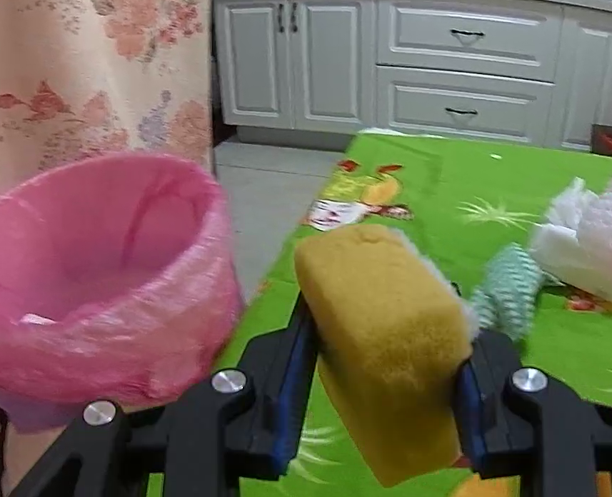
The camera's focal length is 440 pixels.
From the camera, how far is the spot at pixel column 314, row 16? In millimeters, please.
It's roughly 1649 millimeters from the lens.
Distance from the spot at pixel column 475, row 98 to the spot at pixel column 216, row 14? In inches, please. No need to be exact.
About 49 inches.
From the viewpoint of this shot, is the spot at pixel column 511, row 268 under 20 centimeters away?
no
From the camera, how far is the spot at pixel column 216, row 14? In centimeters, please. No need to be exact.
Close to 181 centimeters.
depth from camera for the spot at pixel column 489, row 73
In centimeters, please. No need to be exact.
The spot at pixel column 489, row 73 sits about 152 centimeters away.
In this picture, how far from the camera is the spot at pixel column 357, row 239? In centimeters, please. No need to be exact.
Roughly 11 centimeters.
